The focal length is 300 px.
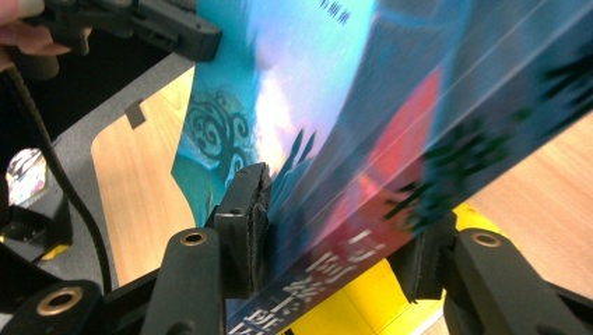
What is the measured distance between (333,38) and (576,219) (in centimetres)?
20.8

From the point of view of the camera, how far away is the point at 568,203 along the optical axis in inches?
7.97

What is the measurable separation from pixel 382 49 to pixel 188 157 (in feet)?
0.577

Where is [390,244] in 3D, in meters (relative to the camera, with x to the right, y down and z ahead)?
(0.023, 0.018, 0.072)

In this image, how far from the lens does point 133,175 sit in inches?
13.56

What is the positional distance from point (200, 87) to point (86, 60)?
1.358 meters

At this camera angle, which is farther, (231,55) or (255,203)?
(231,55)

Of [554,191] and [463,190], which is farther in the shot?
[554,191]

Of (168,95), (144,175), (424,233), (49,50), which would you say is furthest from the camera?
(168,95)

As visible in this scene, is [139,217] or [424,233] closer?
[424,233]

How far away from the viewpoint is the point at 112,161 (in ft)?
1.205

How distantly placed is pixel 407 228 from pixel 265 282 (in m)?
0.047

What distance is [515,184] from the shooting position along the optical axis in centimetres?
21.8

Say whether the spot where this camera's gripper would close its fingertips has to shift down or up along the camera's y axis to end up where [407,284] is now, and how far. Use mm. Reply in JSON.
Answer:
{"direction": "down", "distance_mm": 21}

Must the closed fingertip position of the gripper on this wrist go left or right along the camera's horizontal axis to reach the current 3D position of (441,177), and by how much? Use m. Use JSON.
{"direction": "right", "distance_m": 0.026}

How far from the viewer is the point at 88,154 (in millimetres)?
1387

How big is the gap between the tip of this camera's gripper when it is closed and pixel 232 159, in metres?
0.082

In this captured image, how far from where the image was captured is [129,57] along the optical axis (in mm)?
1306

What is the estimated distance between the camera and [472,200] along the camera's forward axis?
0.729 feet

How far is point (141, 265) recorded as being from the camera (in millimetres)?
281

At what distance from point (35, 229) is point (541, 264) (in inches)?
61.14

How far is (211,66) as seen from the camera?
175mm

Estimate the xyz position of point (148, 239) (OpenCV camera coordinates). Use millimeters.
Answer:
(-142, 69, 294)

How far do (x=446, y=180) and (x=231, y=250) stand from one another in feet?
0.178

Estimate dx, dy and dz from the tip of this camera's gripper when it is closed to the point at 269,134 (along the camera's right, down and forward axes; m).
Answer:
(-0.021, -0.024, 0.034)

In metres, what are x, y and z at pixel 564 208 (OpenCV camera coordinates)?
(0.181, 0.027, 0.202)

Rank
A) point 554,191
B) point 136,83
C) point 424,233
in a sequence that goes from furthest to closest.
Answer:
1. point 136,83
2. point 554,191
3. point 424,233
